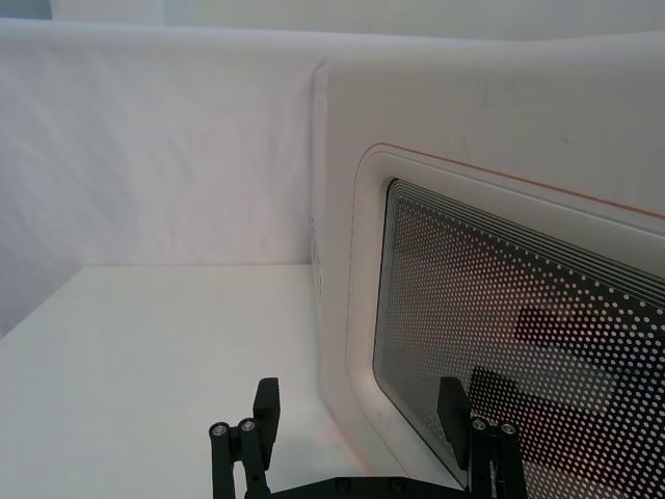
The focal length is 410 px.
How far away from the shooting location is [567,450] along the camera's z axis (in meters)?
0.13

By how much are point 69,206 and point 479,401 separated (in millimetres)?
534

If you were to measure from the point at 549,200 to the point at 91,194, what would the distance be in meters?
0.54

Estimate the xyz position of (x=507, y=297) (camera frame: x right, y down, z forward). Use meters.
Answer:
(0.061, 0.017, 0.148)

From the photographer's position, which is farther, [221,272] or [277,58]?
[221,272]

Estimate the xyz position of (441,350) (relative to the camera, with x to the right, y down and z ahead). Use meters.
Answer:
(0.048, 0.046, 0.188)

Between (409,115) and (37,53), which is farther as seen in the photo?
(37,53)

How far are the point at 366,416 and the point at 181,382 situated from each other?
191mm

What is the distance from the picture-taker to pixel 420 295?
0.20m

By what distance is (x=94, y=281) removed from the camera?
1.658 ft

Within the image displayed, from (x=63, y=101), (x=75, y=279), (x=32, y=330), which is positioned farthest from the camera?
(x=75, y=279)

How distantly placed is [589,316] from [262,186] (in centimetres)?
45.7

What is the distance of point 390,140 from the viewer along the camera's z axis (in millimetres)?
189

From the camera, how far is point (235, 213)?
0.54 m

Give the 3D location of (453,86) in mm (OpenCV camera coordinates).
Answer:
(42, -58, 146)

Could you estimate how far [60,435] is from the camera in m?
0.30

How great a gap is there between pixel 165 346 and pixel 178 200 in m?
0.20

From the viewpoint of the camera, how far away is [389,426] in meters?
0.23

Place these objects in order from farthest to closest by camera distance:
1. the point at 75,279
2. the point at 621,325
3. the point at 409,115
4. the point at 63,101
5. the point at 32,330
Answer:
the point at 75,279 > the point at 63,101 > the point at 32,330 > the point at 409,115 > the point at 621,325

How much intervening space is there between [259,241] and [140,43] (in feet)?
0.88

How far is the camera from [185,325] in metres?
0.43

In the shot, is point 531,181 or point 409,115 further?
point 409,115

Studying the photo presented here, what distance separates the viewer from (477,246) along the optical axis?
15.7 centimetres
